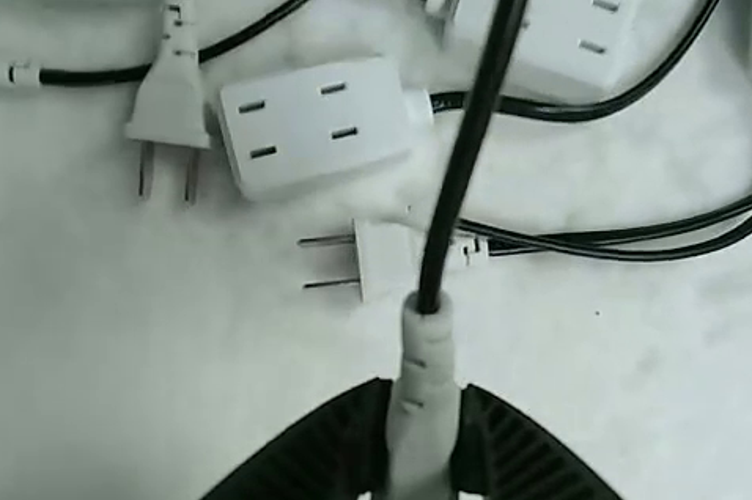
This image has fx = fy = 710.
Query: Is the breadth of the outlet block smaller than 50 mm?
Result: Yes.
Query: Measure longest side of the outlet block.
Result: Roughly 56 mm.
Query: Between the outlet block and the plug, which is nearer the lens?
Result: The plug.
